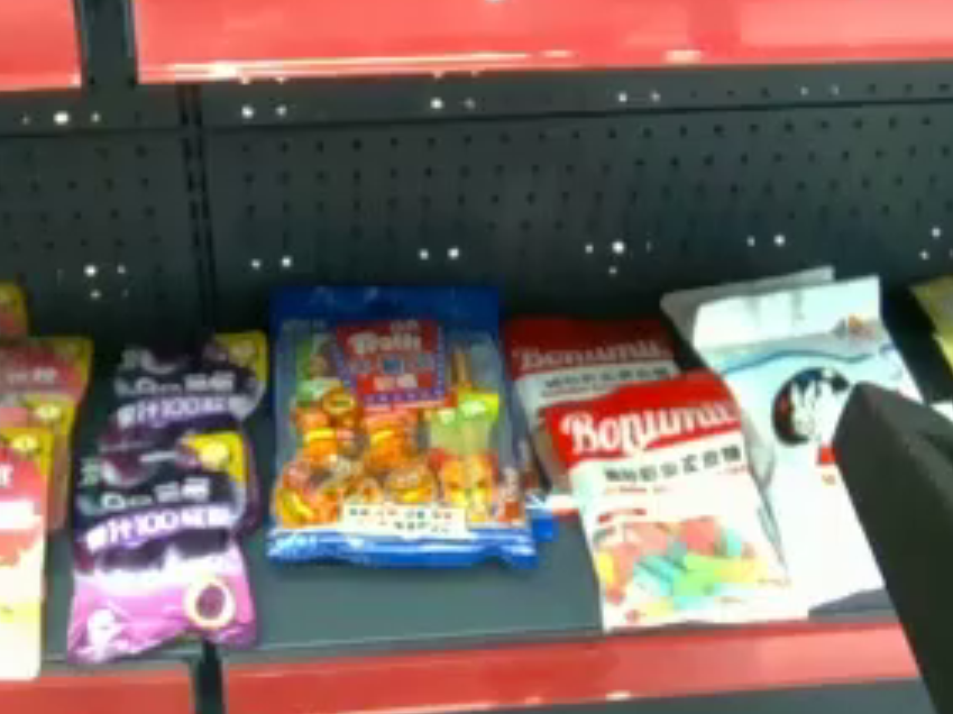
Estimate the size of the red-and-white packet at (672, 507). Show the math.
True size: about 15.7 cm
Opposite edges: (637, 385), (705, 622)
Apparent size = sqrt((705 - 637)^2 + (622 - 385)^2) = 247 px
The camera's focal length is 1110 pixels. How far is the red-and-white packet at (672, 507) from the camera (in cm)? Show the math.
Depth = focal length * true size / apparent size = 1110 * 15.7 / 247 = 70.6 cm
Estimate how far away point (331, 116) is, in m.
0.692
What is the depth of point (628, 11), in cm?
33.9
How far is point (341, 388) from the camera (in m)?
0.714
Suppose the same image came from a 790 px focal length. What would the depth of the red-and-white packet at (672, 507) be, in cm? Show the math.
Depth = focal length * true size / apparent size = 790 * 15.7 / 247 = 50.2 cm
